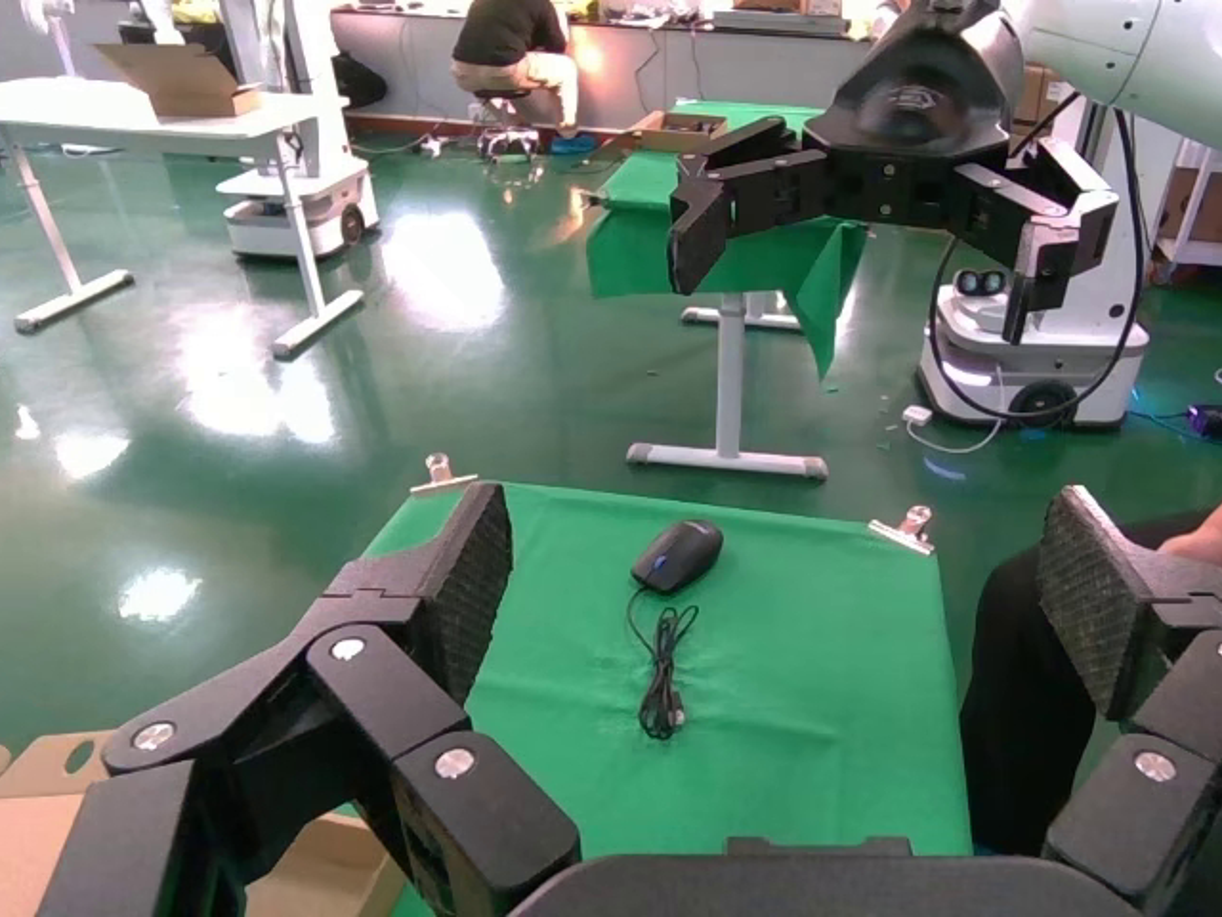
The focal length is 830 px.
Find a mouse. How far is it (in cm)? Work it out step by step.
Position in the image: (676, 554)
Endpoints: (647, 589), (712, 524)
Size in pixels = √((712 − 647)² + (589 − 524)²) = 92 px
True size ≈ 9.0 cm
Depth = focal length × true size / size in pixels = 830 × 9.0 / 92 = 81.2 cm
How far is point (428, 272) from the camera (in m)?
2.85
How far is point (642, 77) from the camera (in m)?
3.90
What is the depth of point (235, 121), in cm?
214.4
